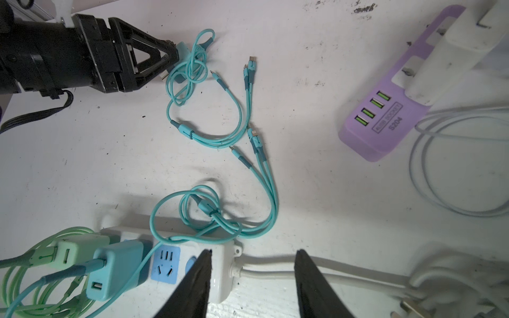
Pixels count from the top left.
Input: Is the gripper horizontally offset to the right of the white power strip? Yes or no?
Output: yes
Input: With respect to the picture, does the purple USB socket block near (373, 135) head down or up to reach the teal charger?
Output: down
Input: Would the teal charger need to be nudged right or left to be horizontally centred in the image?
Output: right
